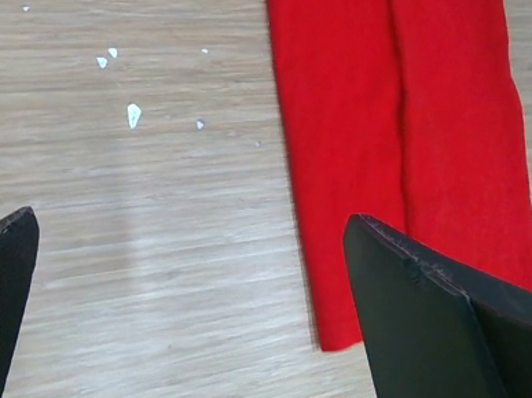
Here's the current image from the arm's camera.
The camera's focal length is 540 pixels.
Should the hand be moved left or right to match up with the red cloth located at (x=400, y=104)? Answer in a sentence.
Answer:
That's right.
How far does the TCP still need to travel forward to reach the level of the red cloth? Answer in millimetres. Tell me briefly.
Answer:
Roughly 222 mm.
